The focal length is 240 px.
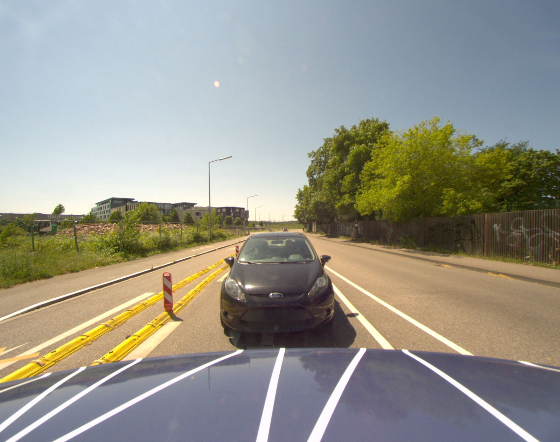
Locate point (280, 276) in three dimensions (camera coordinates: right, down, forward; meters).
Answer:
(0.01, 0.87, 3.69)

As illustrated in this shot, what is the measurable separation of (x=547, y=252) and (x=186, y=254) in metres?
16.9

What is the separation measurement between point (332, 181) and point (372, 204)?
8136 mm

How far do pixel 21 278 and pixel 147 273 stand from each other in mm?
3235

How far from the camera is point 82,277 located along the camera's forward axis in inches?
328

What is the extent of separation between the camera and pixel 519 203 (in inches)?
1743

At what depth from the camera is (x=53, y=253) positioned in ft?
43.8

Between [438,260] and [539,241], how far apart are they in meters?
3.41

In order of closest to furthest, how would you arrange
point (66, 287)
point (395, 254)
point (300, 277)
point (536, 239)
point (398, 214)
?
point (300, 277) < point (66, 287) < point (536, 239) < point (395, 254) < point (398, 214)

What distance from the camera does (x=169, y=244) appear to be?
16.6 metres

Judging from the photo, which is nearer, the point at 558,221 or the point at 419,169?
the point at 558,221

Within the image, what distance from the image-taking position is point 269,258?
6004 millimetres

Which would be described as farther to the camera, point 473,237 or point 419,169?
point 419,169

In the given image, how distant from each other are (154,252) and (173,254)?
1.10m

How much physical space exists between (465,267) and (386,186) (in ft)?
23.4

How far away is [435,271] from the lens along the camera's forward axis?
355 inches

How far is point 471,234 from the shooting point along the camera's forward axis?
455 inches

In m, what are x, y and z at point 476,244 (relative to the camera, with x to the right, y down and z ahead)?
(9.42, 1.12, 11.27)

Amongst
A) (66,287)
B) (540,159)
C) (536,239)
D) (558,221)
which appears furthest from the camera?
(540,159)

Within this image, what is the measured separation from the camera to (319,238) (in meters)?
33.2

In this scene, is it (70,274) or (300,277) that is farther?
(70,274)

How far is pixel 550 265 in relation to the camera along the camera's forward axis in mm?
8287

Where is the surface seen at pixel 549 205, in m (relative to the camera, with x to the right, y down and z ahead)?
(53.02, -3.02, 46.36)
